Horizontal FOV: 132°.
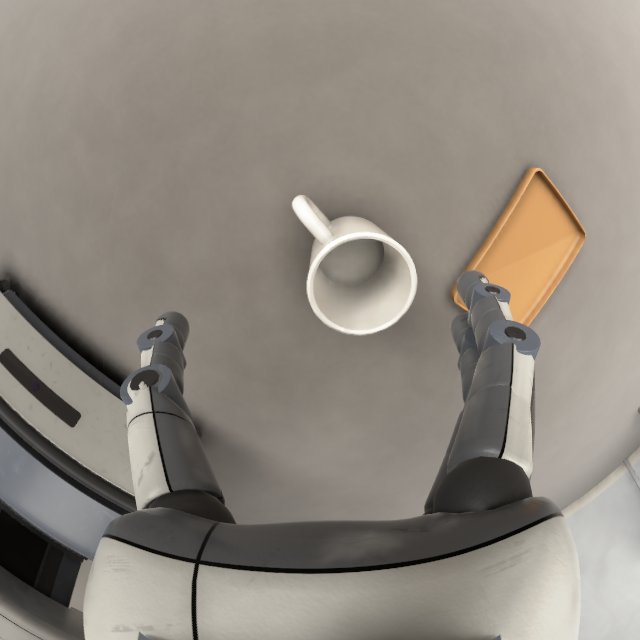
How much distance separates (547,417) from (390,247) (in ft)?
1.74

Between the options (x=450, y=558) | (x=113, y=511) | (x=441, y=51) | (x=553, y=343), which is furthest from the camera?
(x=553, y=343)

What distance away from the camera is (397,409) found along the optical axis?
36.9 cm

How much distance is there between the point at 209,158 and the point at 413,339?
0.29 m

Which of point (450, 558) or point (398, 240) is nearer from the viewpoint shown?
point (450, 558)

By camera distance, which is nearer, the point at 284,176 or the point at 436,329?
the point at 284,176

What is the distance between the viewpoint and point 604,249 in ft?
0.79

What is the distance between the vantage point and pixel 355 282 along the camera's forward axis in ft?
0.88

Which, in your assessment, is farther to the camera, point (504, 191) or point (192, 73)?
point (504, 191)

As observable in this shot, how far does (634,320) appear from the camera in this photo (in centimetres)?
30.2

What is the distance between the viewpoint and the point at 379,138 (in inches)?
8.05

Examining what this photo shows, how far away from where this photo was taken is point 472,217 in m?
0.24

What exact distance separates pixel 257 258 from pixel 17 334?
1.126 ft

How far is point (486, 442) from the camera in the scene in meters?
0.04

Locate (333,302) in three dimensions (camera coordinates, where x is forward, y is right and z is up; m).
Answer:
(0.228, 0.011, 0.014)

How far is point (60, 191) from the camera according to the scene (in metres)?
0.20

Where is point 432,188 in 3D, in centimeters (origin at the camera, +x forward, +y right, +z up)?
(22.6, 10.5, 12.3)

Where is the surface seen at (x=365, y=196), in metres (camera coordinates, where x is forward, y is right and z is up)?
(0.232, 0.041, 0.111)

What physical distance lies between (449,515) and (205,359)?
0.33 m

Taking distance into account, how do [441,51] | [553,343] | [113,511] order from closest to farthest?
[441,51], [113,511], [553,343]

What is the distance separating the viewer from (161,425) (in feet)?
0.20

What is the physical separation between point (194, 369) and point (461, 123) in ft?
1.34

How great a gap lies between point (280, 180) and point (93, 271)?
25.3 cm
